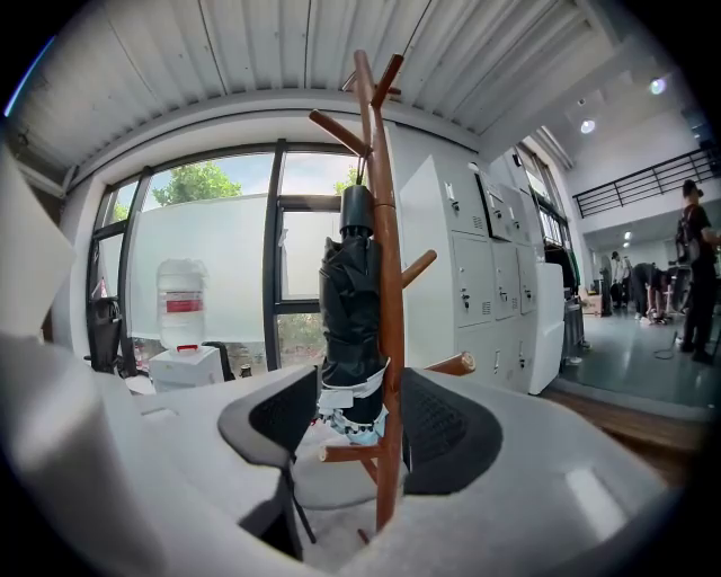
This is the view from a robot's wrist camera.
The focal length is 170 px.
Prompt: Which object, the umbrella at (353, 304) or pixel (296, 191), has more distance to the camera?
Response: Comparing the umbrella at (353, 304) with pixel (296, 191), the object at greater depth is pixel (296, 191).

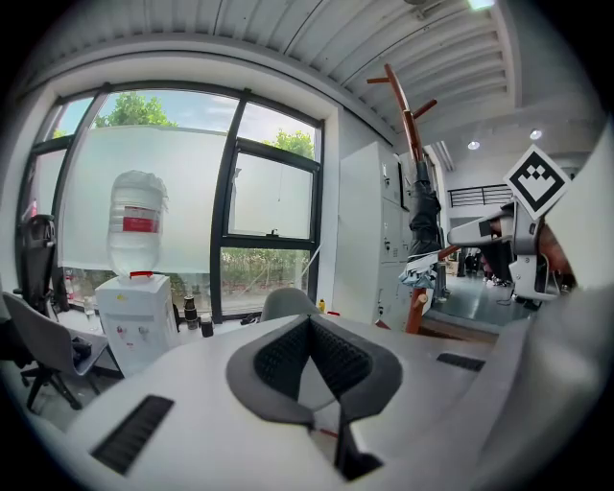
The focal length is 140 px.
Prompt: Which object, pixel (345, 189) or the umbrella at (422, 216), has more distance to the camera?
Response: Comparing pixel (345, 189) with the umbrella at (422, 216), the object at greater depth is pixel (345, 189).

